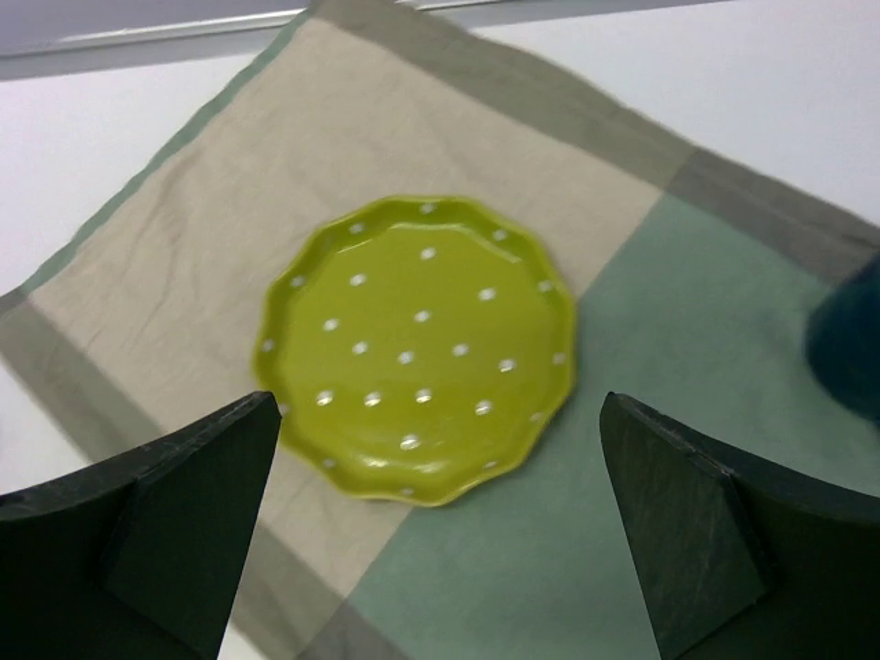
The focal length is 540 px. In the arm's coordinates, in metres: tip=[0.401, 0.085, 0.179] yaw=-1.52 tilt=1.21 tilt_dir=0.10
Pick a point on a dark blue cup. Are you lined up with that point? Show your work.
Dark blue cup: pixel (850, 360)
Spot straight below the gripper: (479, 464)
Offset right in the picture ≈ 0.187 m
Offset up in the picture ≈ 0.044 m
Picture right, in the arm's axes = (cos(yaw), sin(yaw)) = (cos(-1.52), sin(-1.52)) = (0.051, -0.999)
Picture up, in the arm's axes = (-sin(yaw), cos(yaw)) = (0.999, 0.051)
Move = offset right × picture right + offset up × picture up = 0.187 × (0.051, -0.999) + 0.044 × (0.999, 0.051) = (0.053, -0.185) m
Target = tip + move = (0.401, 0.085) + (0.053, -0.185) = (0.454, -0.100) m
Distance to move = √(0.053² + (-0.185)²) = 0.192 m
Lined up (within 0.02 m)? 0.192 ≥ 0.02, so no
